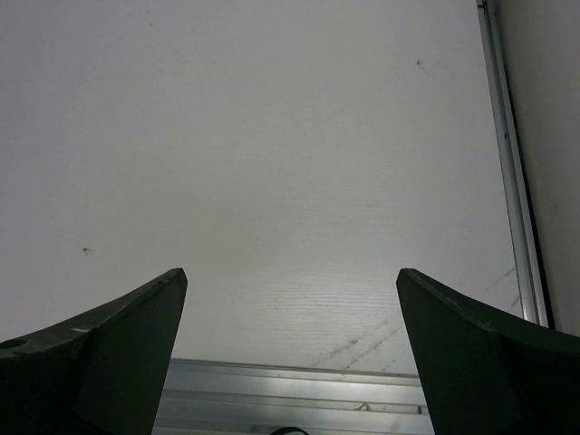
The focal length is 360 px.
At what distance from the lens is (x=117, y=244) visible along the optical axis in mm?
436

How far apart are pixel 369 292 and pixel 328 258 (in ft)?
0.20

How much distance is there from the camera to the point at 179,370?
1.282ft

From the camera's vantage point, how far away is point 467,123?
509 millimetres

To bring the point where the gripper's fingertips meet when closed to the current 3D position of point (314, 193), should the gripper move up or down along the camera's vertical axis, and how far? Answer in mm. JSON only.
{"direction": "up", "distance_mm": 58}

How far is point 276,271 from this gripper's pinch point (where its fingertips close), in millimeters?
283

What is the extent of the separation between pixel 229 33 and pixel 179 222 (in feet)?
1.04

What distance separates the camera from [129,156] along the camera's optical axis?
1.563 feet

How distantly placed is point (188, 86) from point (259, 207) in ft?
0.72

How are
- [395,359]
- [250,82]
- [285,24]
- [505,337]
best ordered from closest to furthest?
[505,337]
[395,359]
[250,82]
[285,24]

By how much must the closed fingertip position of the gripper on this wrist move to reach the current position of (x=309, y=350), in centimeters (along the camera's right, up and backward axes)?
(1.9, -12.4, -25.2)

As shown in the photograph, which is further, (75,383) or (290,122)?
(290,122)

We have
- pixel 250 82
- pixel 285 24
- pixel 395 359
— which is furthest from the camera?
pixel 285 24

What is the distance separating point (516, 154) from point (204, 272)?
17.89 inches

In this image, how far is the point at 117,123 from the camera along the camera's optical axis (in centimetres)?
49.4

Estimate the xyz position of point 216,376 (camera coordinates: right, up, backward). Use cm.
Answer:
(-8.6, -17.2, -38.9)

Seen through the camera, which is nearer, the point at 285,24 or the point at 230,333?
the point at 230,333

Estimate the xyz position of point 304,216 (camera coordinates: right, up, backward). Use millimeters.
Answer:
(12, 5, -453)

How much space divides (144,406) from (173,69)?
20.56 inches

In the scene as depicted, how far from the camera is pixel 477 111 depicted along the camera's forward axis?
516 mm

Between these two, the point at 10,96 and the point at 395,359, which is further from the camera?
the point at 10,96

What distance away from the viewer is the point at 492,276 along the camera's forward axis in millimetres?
435

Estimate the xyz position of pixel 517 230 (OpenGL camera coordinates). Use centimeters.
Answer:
(29.0, -1.4, -45.9)

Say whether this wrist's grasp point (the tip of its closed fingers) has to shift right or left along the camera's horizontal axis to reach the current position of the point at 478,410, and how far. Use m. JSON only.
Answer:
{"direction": "right", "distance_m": 0.046}

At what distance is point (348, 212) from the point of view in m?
0.46

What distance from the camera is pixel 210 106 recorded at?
0.51 metres

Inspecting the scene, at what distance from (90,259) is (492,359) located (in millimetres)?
457
